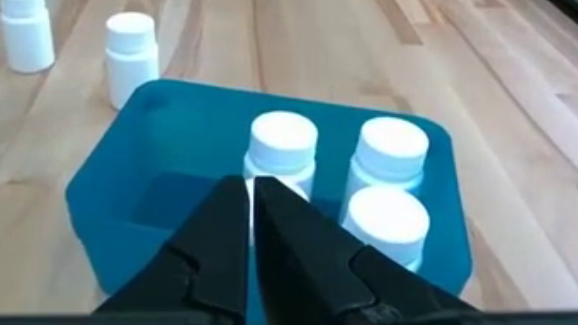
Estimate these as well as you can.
Q: quick q: the point at (11, 26) under 11 inches from the cam?
A: No.
Q: what is distance between the point at (548, 75) and the point at (216, 227)
Give it in inches.
A: 20.6 inches.
Q: How much distance separates the camera from the point at (318, 17)? Give it in inches.
A: 23.4 inches.
Q: How far away does the point at (522, 298) sit from the point where this was shot? Give it in inches.
A: 12.9 inches.
Q: Any idea how far the point at (291, 267) is from the point at (11, 26)? Give it in inches.
A: 17.1 inches.
Q: From where the camera stands, is the point at (548, 75) or the point at (291, 267) closer?
A: The point at (291, 267).
Q: What is the depth value of the point at (306, 276)? Give it in inches.
A: 2.9 inches.
